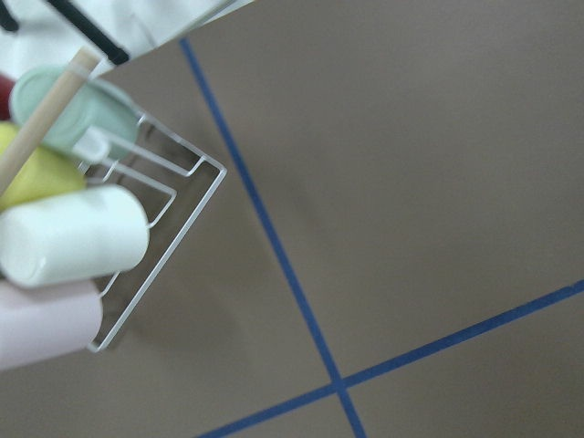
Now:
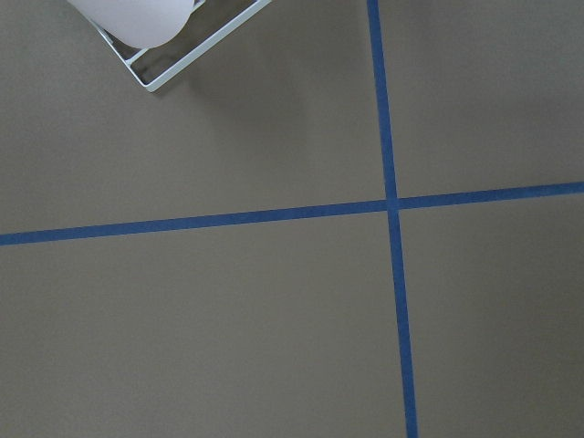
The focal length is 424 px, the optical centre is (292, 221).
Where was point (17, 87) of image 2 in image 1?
out of view
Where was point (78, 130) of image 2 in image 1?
[54, 402]
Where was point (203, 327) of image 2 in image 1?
out of view
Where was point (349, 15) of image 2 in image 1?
[248, 229]
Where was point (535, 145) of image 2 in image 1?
[449, 290]
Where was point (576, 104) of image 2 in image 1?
[473, 240]
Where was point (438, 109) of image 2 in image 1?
[351, 286]
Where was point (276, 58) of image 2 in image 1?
[199, 287]
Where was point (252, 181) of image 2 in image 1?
[210, 402]
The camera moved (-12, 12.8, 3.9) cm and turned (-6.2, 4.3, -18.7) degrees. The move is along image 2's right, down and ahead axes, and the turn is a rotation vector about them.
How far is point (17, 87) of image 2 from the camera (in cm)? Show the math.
Match in image 1: out of view, so can't triangulate
Depth ≈ 38.4 cm
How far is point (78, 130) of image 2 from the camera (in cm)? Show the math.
Match in image 1: (54, 402)
Lens distortion: small
Without the rotation = (54, 402) rotated by (6.2, -4.3, 18.7) degrees = (-21, 267)
Shift in y = 267 - 130 = 137 px
Pixels from centre = 267 - 221 = 46 px
Depth = (focal length * move down - pixels from centre * move ahead) / shift = (424 * 12.8 - 46 * 3.9) / 137 = (5427.2 - 179.4) / 137 = 5247.8 / 137 = 38.3 cm
